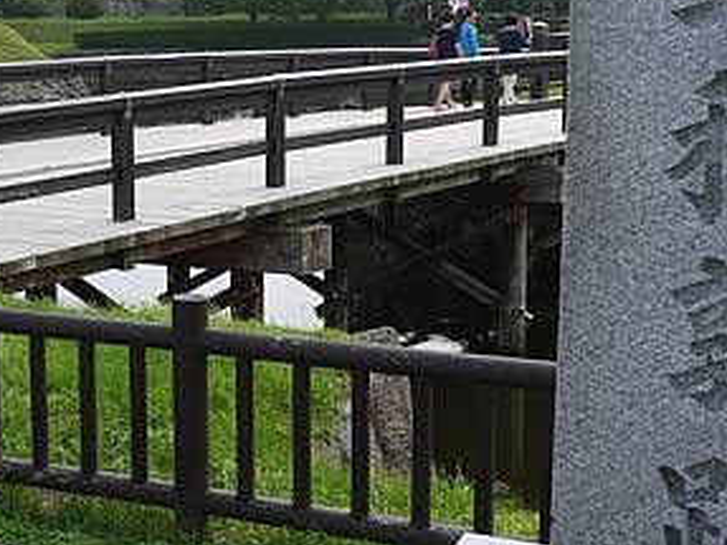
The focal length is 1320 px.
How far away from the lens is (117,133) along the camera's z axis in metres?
9.50

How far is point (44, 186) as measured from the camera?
9.20 metres

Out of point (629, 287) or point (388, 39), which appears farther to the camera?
point (388, 39)

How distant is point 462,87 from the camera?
70.6ft

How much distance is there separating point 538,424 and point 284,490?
320 inches

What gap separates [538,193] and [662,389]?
13.3 metres

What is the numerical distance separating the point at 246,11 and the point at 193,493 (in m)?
46.7

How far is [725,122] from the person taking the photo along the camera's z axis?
9.25ft

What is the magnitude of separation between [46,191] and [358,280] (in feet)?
24.1

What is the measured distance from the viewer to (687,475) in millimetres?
2980

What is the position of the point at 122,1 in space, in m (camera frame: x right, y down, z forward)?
(-11.61, -13.10, 62.71)

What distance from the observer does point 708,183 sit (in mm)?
2854

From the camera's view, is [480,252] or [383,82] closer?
[383,82]

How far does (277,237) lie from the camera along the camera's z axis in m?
11.0

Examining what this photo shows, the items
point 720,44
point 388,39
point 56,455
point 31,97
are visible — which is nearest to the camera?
point 720,44

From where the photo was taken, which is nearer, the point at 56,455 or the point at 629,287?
the point at 629,287

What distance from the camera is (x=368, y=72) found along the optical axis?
12273 millimetres

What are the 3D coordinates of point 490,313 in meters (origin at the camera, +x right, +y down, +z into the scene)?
(1.69, 0.53, 18.15)

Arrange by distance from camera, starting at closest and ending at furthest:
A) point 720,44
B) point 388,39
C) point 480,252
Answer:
point 720,44, point 480,252, point 388,39

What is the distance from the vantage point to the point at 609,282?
296 centimetres

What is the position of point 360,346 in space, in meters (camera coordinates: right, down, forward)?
(-0.01, 0.25, 4.53)

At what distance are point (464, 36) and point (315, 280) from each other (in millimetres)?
4476

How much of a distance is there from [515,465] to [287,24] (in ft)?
128
